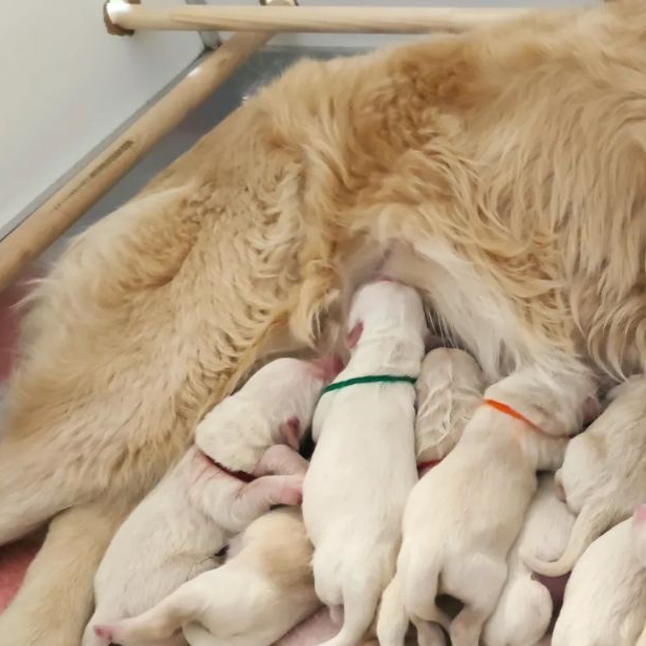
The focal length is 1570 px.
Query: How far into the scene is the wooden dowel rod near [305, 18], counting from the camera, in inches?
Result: 42.5
